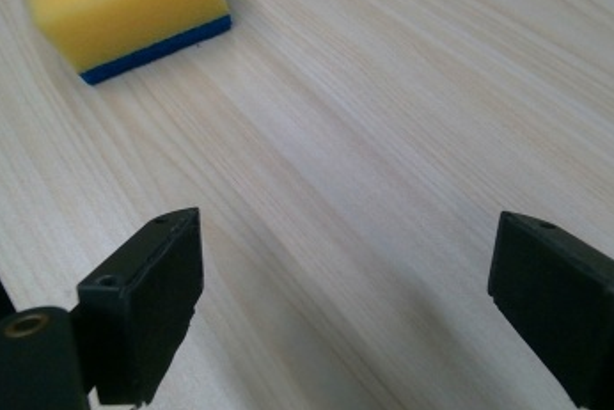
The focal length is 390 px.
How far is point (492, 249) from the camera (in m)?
0.134
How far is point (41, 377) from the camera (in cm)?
5.0
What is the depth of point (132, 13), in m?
0.146
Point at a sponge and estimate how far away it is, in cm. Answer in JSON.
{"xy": [114, 27], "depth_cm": 14.8}
